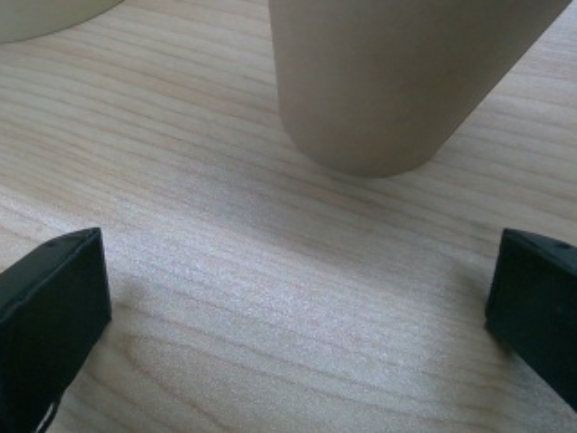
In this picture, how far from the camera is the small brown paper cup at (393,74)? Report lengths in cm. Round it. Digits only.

8

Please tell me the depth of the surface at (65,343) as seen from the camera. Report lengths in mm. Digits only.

66

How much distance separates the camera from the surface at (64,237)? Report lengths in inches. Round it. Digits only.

3

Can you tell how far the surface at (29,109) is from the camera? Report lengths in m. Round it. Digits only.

0.12

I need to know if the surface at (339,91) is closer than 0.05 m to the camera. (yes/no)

no

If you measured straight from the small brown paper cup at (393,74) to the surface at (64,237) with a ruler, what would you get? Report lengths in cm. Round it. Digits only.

7

